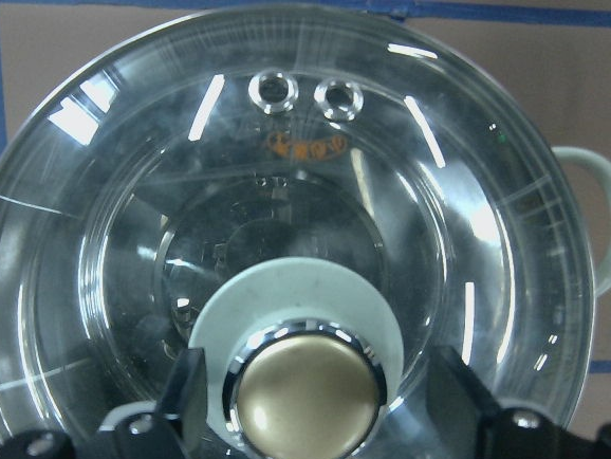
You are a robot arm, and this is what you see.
> Grasp planning: width of the gold-topped knob, in centimeters?
3.8cm
> Estimate how far from the lens the gold-topped knob is. [centimeters]
13.0cm
